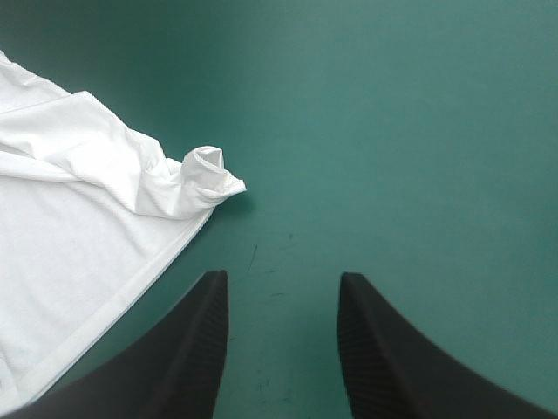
depth reading for the surface at (184, 236) (centimeters) ... 42
the surface at (246, 212) depth (from camera) (centimeters) ... 42
distance between the surface at (504, 257) and the surface at (461, 242) (centimeters) ... 4
true distance the surface at (474, 165) to the surface at (106, 285) (centimeters) ... 37
range to the surface at (461, 242) (centimeters) ... 40
the surface at (504, 257) vs the surface at (169, 152) closest ... surface at (504, 257)
the surface at (106, 285) range from camera (centimeters) ... 41
